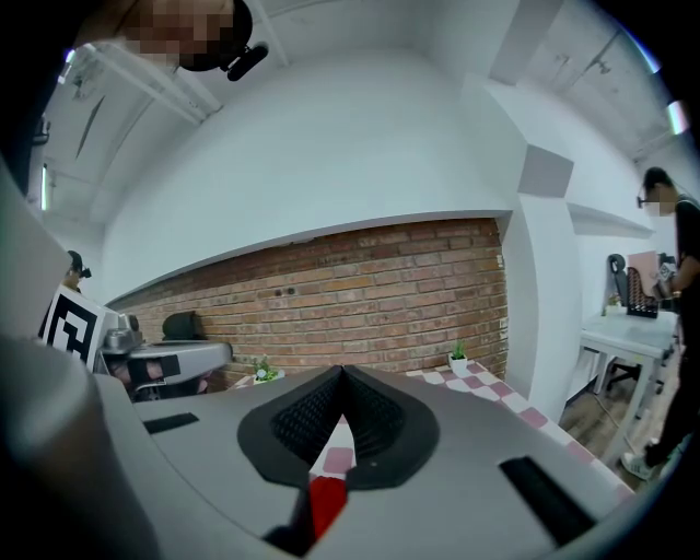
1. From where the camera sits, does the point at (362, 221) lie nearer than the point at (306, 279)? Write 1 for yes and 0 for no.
1
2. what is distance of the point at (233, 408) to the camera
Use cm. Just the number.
4.7
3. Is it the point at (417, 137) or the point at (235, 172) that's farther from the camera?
point at (235, 172)
